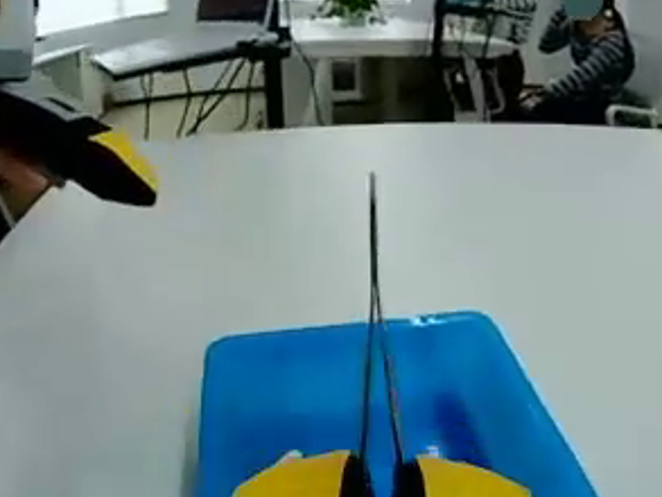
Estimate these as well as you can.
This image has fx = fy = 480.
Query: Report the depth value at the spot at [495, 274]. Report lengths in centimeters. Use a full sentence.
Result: The distance between the lens and the spot at [495, 274] is 32 centimetres.
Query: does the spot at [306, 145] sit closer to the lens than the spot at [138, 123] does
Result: Yes.
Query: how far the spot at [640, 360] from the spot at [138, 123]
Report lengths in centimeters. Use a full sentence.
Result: distance from the spot at [640, 360] to the spot at [138, 123] is roughly 394 centimetres
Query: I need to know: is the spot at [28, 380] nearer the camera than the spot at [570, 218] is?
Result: Yes.
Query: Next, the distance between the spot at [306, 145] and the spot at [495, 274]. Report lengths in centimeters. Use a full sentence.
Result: Measured point to point, the spot at [306, 145] and the spot at [495, 274] are 34 centimetres apart.
